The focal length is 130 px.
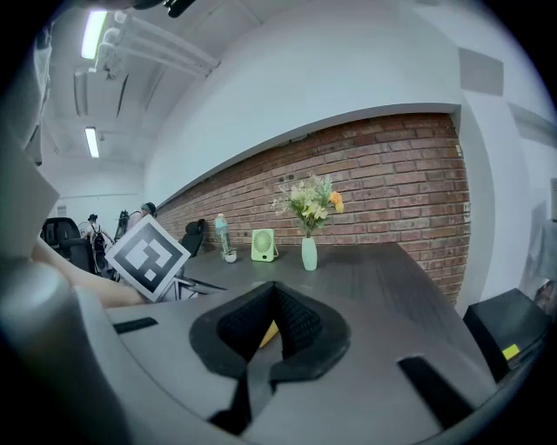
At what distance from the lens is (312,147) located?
0.714 meters

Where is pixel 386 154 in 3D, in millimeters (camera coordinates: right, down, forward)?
(562, -339, 523)

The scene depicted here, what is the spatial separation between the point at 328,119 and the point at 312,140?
17.6cm

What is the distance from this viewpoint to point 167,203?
2.022m

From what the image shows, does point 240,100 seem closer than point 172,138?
Yes

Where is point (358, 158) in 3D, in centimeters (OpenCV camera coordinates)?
(42.8, -32.7, 60.3)

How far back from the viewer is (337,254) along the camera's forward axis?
58.0 centimetres

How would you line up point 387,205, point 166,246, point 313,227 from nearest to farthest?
point 166,246, point 313,227, point 387,205

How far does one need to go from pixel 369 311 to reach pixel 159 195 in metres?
2.940

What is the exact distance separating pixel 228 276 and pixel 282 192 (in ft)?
1.943

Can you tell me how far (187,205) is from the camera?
1.550 m

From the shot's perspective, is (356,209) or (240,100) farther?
(240,100)

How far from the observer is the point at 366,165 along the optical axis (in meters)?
0.587

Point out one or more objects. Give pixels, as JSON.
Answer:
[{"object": "calculator", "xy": [269, 332]}]

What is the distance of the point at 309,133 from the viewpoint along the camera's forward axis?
0.706m

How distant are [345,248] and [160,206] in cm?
302.9

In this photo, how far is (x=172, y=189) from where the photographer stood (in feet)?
4.866

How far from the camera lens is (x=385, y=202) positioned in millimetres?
564
